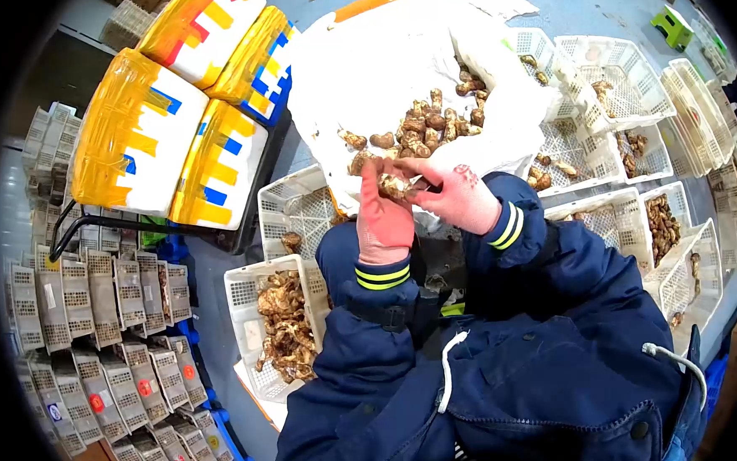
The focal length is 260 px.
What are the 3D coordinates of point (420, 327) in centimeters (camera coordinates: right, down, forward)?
(7.4, 14.0, 34.8)

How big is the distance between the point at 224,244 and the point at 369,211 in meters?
0.844

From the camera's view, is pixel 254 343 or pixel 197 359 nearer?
pixel 254 343

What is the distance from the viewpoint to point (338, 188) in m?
0.522

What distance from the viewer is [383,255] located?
0.312 m

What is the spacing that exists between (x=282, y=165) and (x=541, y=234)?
1109mm

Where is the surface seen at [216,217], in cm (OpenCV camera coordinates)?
(-55.4, -5.0, 81.8)

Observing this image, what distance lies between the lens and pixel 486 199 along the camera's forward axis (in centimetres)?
28.2

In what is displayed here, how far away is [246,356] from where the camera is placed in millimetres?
738

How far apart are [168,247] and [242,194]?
0.865 meters

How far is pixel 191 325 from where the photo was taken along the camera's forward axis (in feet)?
4.055

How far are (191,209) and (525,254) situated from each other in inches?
35.02

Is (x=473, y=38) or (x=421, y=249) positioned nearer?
(x=473, y=38)

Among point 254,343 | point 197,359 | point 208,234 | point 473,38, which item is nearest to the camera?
point 473,38

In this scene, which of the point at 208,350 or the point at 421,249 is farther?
the point at 208,350

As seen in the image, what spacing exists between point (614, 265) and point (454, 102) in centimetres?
48.7

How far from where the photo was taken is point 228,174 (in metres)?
0.826

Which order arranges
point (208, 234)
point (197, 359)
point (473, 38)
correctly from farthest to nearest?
point (197, 359), point (208, 234), point (473, 38)

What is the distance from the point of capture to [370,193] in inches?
12.15

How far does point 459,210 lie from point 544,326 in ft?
0.552

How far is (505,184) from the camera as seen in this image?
16.45 inches

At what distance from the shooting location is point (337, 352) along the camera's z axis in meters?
0.297

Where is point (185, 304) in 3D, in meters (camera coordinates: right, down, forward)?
(-0.953, 0.374, 1.046)
